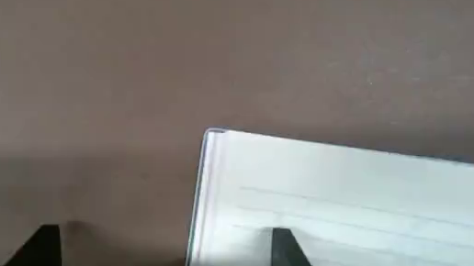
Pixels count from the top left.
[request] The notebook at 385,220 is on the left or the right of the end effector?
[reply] right
